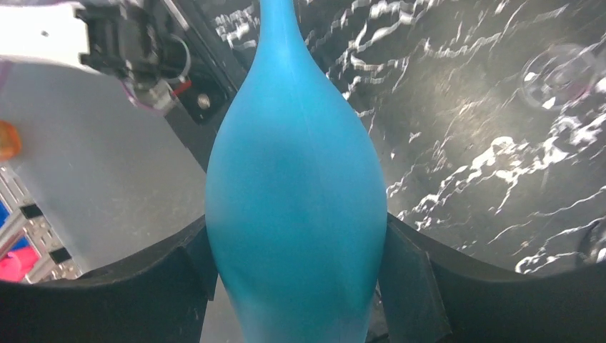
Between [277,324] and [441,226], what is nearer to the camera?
[277,324]

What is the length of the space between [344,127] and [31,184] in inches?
30.69

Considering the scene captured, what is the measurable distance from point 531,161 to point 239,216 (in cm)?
38.2

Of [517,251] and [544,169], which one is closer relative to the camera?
[544,169]

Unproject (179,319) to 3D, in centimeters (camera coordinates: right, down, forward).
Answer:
(-3.6, 4.2, 8.9)

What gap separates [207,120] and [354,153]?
0.416m

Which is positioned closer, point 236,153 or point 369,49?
point 236,153

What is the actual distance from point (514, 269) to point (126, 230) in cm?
61.3

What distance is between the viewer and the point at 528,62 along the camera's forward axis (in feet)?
1.104

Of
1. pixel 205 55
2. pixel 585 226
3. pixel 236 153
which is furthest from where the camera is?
pixel 205 55

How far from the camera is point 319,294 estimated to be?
0.328 feet

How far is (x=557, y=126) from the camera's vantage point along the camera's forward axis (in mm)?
339

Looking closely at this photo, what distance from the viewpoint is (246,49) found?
434mm

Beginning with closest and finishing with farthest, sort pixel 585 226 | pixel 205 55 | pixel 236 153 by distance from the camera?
pixel 236 153 → pixel 585 226 → pixel 205 55

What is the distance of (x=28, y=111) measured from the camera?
59.1 centimetres

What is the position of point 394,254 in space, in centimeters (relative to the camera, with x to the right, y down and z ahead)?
(3.1, 2.7, 10.6)

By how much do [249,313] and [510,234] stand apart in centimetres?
37.6

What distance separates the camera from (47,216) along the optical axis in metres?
0.627

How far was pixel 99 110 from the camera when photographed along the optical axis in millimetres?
535

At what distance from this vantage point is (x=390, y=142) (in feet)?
1.299

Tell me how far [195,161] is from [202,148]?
0.027 m

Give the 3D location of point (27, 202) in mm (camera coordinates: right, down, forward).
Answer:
(-578, 58, 641)

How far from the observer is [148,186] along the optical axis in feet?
1.736
